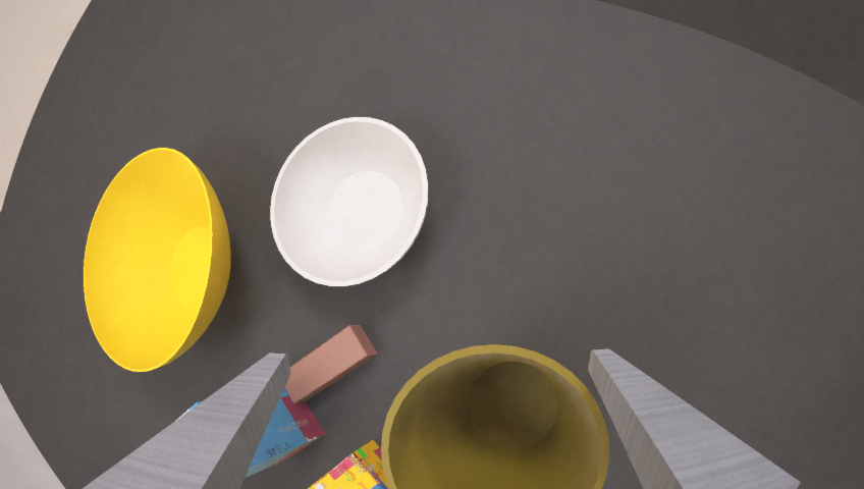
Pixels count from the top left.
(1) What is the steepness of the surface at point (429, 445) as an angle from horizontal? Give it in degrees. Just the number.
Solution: 83
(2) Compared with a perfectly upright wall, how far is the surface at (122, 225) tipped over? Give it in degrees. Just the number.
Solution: 31
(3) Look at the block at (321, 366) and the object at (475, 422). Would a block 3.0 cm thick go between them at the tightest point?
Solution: Yes
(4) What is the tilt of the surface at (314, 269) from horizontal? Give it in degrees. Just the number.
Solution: 69
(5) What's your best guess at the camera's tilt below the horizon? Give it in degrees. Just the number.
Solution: 72
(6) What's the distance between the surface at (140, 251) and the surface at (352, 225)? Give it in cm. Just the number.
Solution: 19.4
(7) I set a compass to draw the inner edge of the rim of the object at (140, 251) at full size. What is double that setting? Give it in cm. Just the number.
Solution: 15.4
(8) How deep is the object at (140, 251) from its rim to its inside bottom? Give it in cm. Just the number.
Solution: 6.4
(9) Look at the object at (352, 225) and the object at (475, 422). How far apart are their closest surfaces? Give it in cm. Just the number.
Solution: 6.7
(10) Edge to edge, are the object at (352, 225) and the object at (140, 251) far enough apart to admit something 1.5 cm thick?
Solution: Yes
